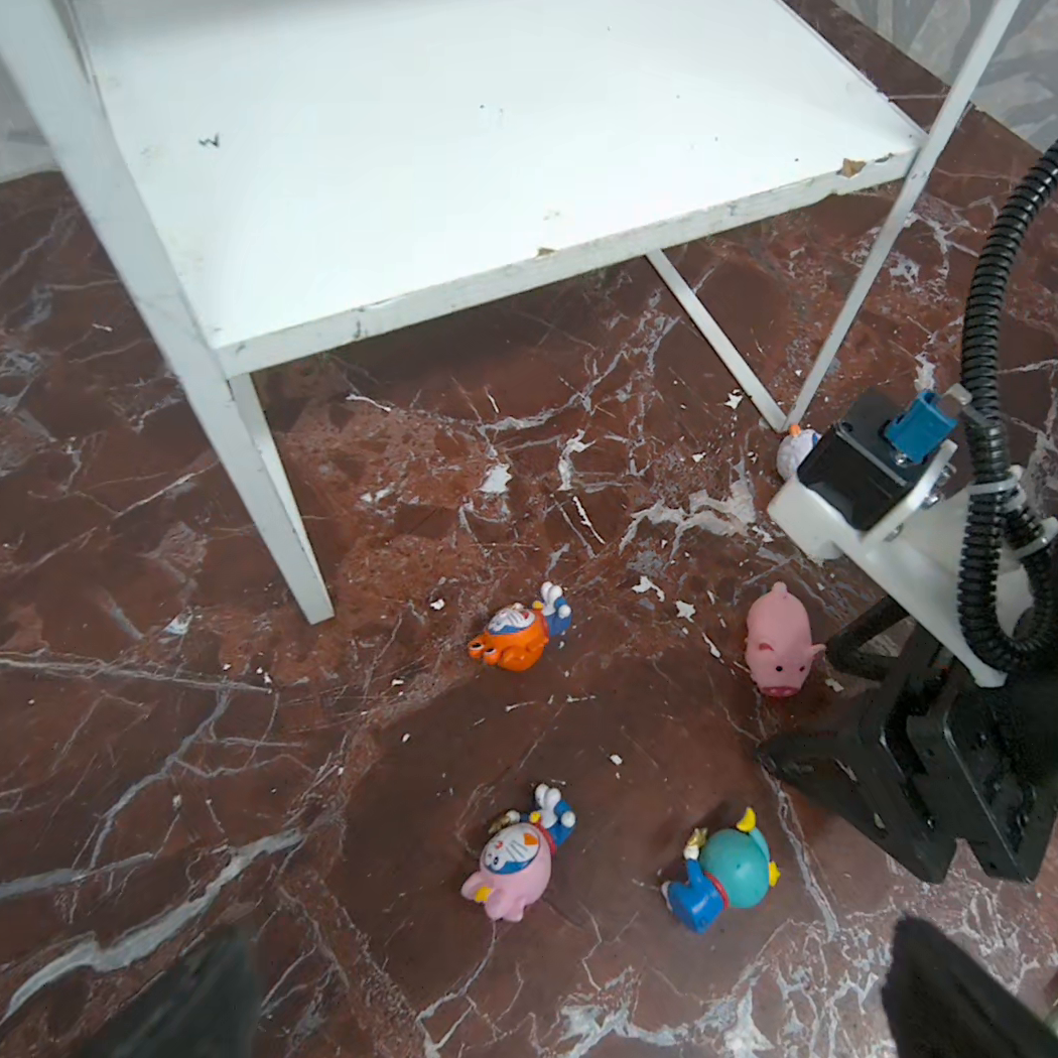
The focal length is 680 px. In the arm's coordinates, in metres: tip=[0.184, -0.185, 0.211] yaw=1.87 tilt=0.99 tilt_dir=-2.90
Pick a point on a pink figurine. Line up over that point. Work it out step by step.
Pink figurine: at (513, 864)
Going straight down, the gripper lands at: (526, 985)
Offset right in the image ~ -0.007 m
Offset up in the image ~ 0.039 m
Image right, in the arm's axes = (cos(yaw), sin(yaw)) = (cos(1.87), sin(1.87)) = (-0.295, 0.956)
Image up, in the arm's axes = (-sin(yaw), cos(yaw)) = (-0.956, -0.295)
Move = offset right * image right + offset up * image up = -0.007 * (-0.295, 0.956) + 0.039 * (-0.956, -0.295) = (-0.035, -0.018) m
New position = tip + move = (0.184, -0.185) + (-0.035, -0.018) = (0.149, -0.203) m
Distance to move = sqrt((-0.035)**2 + (-0.018)**2) = 0.039 m
Lined up to begin with (within 0.02 m)? 0.039 >= 0.02, so no
